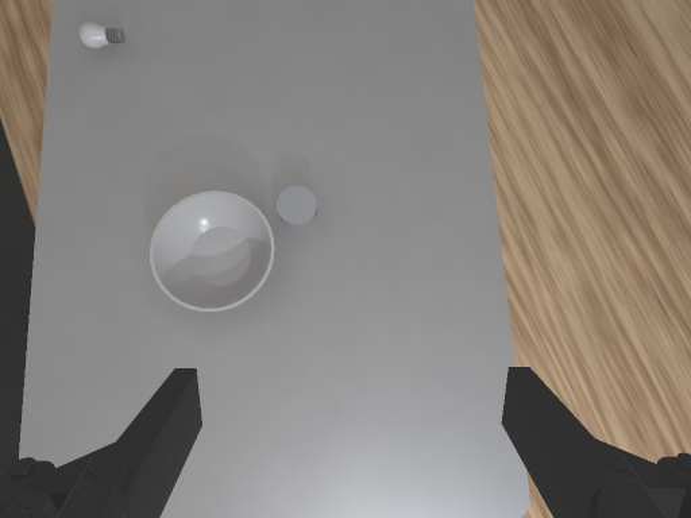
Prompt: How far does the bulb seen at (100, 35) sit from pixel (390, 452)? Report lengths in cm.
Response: ~49 centimetres

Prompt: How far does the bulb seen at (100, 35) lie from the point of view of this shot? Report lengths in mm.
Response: The depth is 433 millimetres.

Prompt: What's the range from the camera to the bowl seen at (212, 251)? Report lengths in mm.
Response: Around 414 millimetres.

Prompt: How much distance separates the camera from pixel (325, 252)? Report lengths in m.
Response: Its depth is about 0.42 metres.

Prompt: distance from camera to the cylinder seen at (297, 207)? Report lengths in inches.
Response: I'd estimate 16 inches.

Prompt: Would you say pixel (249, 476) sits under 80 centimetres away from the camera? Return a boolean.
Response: true

